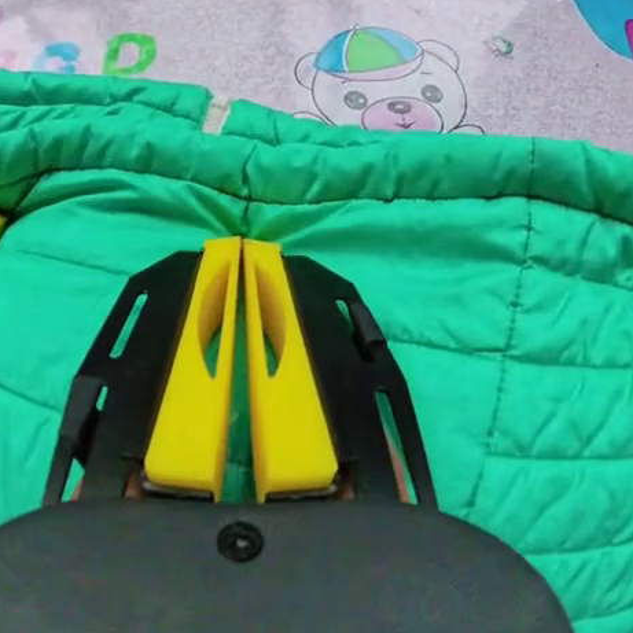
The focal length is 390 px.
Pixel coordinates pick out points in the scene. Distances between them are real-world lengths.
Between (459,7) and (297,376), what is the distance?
9.24 inches

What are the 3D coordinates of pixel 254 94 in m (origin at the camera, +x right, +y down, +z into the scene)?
(-0.027, -0.108, 0.166)

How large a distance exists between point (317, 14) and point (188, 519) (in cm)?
22.8

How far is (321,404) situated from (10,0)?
0.326 meters

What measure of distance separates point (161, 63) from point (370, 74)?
0.366 feet

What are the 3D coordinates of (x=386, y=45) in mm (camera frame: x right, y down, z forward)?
(44, -140, 173)

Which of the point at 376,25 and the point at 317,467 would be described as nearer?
the point at 317,467

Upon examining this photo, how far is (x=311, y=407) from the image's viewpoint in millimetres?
75

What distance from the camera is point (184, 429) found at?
0.067m

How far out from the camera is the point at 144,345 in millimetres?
78

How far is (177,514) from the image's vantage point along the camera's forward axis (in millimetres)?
50

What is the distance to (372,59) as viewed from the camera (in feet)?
0.563

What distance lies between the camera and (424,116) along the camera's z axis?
0.568 feet

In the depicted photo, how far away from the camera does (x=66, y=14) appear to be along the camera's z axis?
0.156 meters

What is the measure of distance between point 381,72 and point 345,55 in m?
0.021

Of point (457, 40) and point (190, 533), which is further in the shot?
point (457, 40)

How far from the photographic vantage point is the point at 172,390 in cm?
7.2

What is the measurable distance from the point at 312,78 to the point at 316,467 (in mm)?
176

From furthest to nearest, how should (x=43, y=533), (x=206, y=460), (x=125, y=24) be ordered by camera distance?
(x=125, y=24) → (x=206, y=460) → (x=43, y=533)

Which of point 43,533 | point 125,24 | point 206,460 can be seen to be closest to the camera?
point 43,533

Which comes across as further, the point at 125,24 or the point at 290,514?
the point at 125,24

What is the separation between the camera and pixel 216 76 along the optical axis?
0.164 meters

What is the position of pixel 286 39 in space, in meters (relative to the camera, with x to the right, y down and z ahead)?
(-0.010, -0.144, 0.168)
